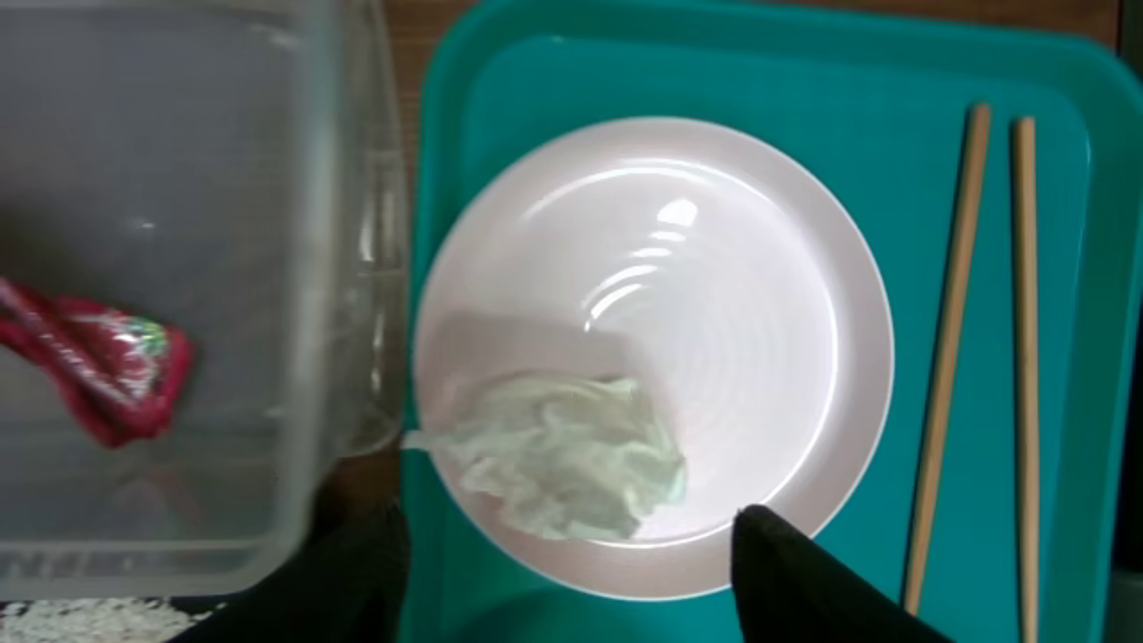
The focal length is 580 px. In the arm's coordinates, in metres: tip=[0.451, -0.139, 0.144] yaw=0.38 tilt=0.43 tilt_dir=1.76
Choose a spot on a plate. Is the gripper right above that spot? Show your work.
Plate: at (656, 258)
Where the gripper would land: (543, 400)
Error right in the picture ~ 0.047 m
Error up in the picture ~ 0.055 m
Picture right, in the arm's axes = (cos(yaw), sin(yaw)) = (cos(0.38), sin(0.38)) = (0.929, 0.371)
Picture up, in the arm's axes = (-sin(yaw), cos(yaw)) = (-0.371, 0.929)
Move = error right * picture right + error up * picture up = 0.047 * (0.929, 0.371) + 0.055 * (-0.371, 0.929) = (0.023, 0.069) m
New position = tip + move = (0.451, -0.139) + (0.023, 0.069) = (0.474, -0.070) m
Length of the move = sqrt(0.023**2 + 0.069**2) = 0.073 m
Lined up (within 0.02 m)? 0.073 >= 0.02, so no
